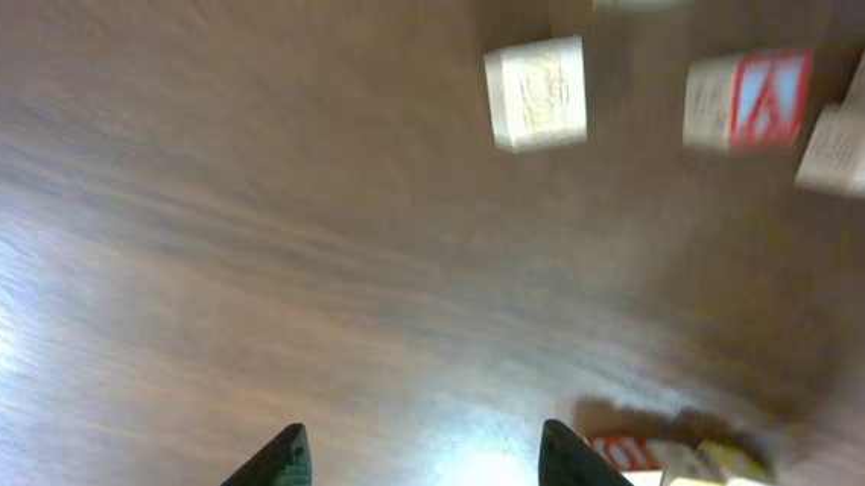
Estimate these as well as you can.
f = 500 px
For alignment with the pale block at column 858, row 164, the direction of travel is right.
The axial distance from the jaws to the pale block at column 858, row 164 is 13.0 cm.
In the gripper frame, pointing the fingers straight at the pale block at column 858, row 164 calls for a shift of 17.7 cm to the right and 2.4 cm up.
